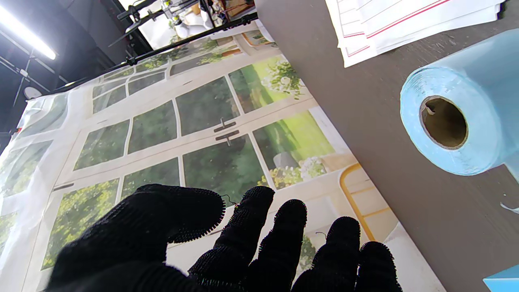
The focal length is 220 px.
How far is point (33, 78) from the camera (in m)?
2.781
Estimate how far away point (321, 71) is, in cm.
52.4
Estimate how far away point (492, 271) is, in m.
0.251
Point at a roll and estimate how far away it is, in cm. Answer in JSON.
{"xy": [458, 122], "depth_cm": 15.7}
